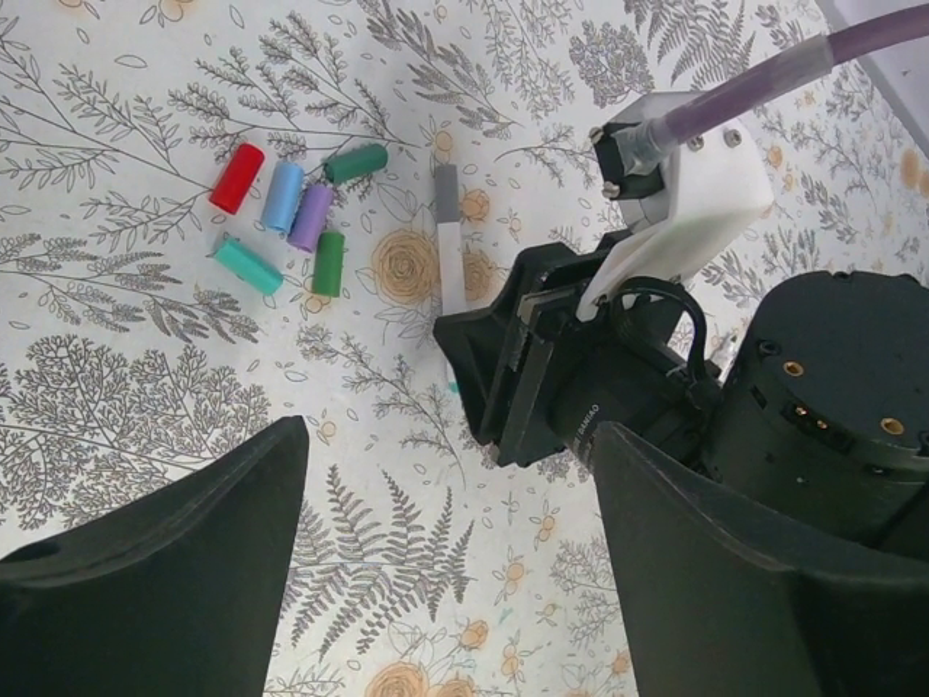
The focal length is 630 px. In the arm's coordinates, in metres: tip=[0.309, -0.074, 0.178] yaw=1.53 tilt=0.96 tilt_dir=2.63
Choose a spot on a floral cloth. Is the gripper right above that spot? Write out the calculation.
Floral cloth: at (73, 362)
Going straight down, the gripper lands at: (260, 377)
Gap right in the picture ≈ -0.074 m
Gap up in the picture ≈ 0.010 m
Picture right, in the arm's axes = (cos(yaw), sin(yaw)) = (cos(1.53), sin(1.53)) = (0.041, 0.999)
Picture up, in the arm's axes = (-sin(yaw), cos(yaw)) = (-0.999, 0.041)
Move = gap right × picture right + gap up × picture up = -0.074 × (0.041, 0.999) + 0.010 × (-0.999, 0.041) = (-0.013, -0.074) m
New position = tip + move = (0.309, -0.074) + (-0.013, -0.074) = (0.296, -0.148) m
Length of the move = √((-0.013)² + (-0.074)²) = 0.075 m
Lined up (within 0.02 m)? 0.075 ≥ 0.02, so no
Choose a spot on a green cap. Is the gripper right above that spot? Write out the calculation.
Green cap: at (363, 160)
Going straight down, the gripper lands at: (260, 377)
Gap right in the picture ≈ 0.048 m
Gap up in the picture ≈ 0.105 m
Picture right, in the arm's axes = (cos(yaw), sin(yaw)) = (cos(1.53), sin(1.53)) = (0.041, 0.999)
Picture up, in the arm's axes = (-sin(yaw), cos(yaw)) = (-0.999, 0.041)
Move = gap right × picture right + gap up × picture up = 0.048 × (0.041, 0.999) + 0.105 × (-0.999, 0.041) = (-0.103, 0.052) m
New position = tip + move = (0.309, -0.074) + (-0.103, 0.052) = (0.206, -0.022) m
Length of the move = √((-0.103)² + 0.052²) = 0.115 m
Lined up (within 0.02 m)? 0.115 ≥ 0.02, so no
